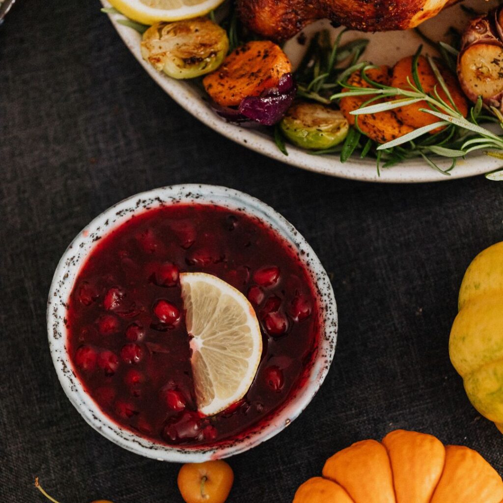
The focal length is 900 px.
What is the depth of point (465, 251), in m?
0.39
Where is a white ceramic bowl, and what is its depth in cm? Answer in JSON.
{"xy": [116, 221], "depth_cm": 35.6}
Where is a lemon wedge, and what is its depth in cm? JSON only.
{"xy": [220, 340], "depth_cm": 34.9}
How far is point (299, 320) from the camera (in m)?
0.35
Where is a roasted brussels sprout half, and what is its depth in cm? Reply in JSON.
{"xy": [184, 46], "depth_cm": 36.6}
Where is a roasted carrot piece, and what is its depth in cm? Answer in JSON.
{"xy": [247, 72], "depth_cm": 36.4}
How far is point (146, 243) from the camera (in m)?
0.35
